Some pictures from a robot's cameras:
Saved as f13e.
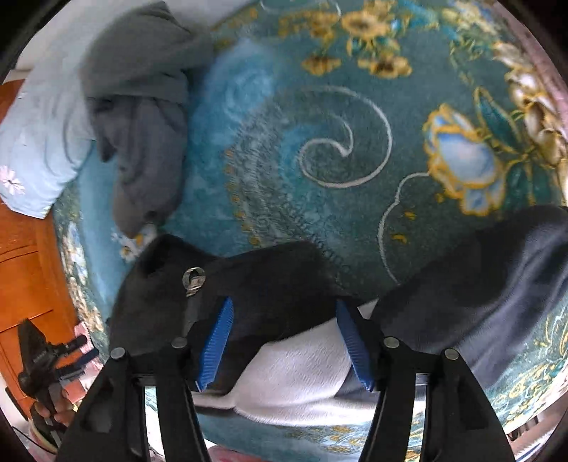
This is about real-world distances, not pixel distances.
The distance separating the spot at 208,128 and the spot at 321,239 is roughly 6 inches.
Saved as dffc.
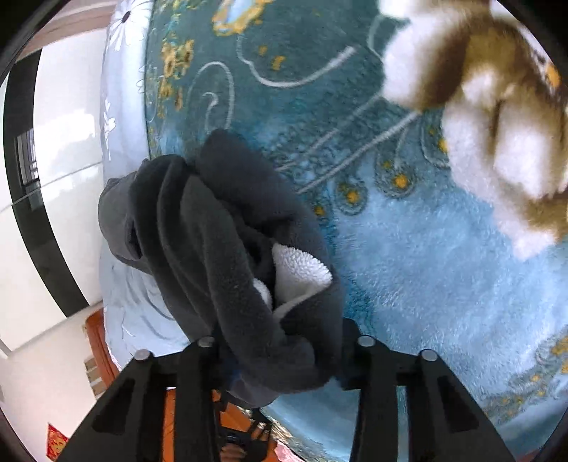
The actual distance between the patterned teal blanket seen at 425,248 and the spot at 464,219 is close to 1 inch.
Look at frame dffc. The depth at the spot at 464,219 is 3 inches.
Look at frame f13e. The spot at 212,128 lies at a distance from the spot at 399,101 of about 7 inches.
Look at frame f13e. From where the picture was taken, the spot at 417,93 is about 4 inches away.
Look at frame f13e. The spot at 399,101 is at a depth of 5 inches.
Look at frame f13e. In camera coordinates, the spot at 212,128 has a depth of 7 inches.
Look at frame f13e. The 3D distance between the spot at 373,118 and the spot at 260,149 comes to 4 inches.
